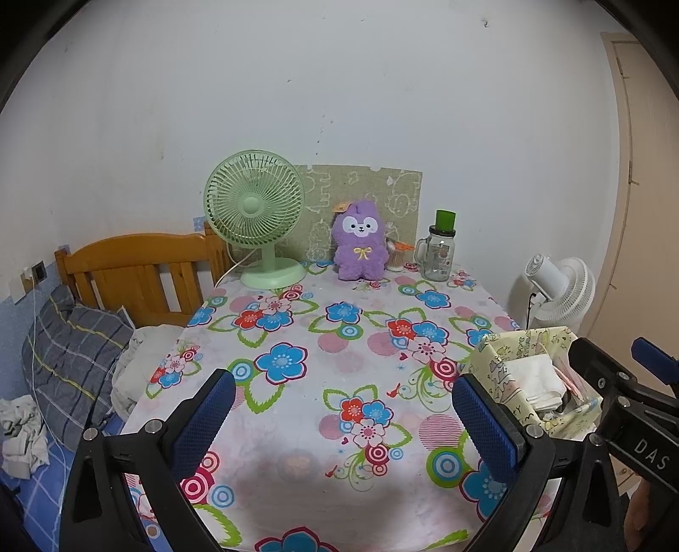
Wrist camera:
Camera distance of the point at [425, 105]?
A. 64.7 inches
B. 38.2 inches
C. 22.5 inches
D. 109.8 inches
C
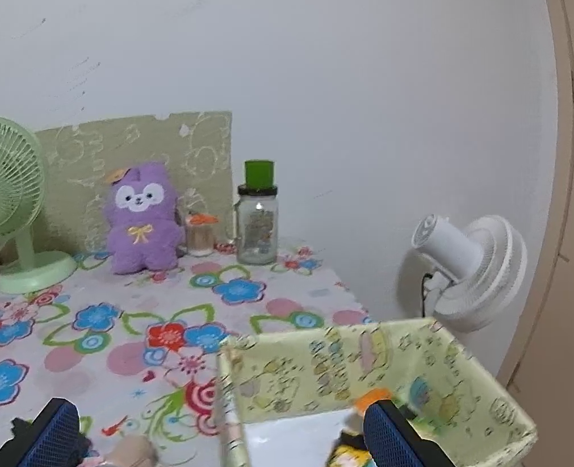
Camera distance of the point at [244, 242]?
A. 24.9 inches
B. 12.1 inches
A
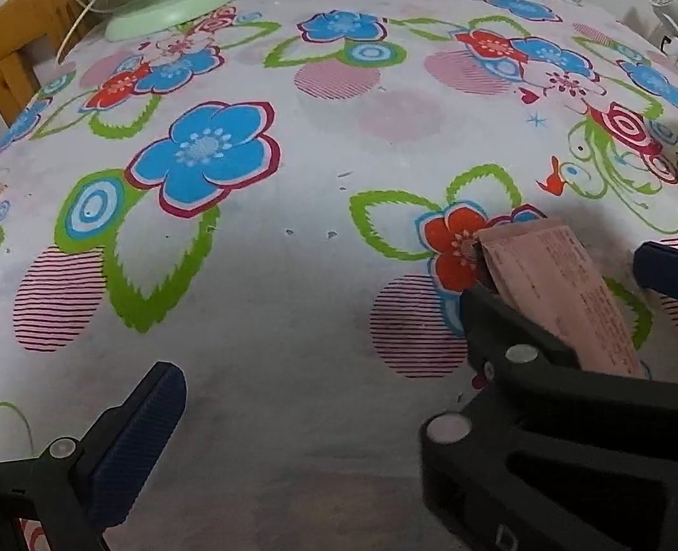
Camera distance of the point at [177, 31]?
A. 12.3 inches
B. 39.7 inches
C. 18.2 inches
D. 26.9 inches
A
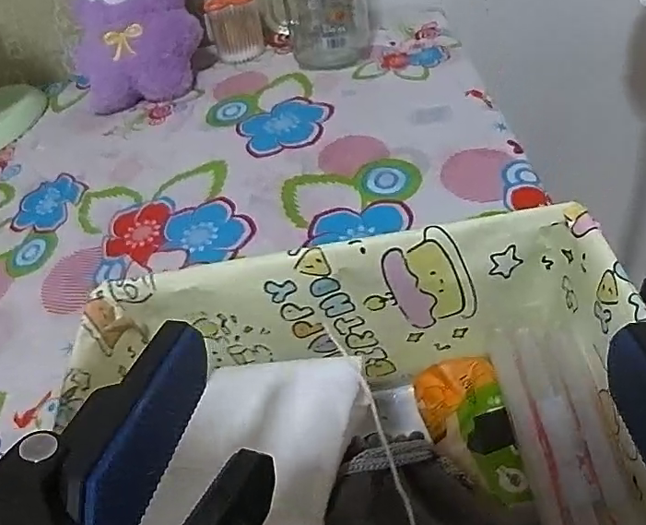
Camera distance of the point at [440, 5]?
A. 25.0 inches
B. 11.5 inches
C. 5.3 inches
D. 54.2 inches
A
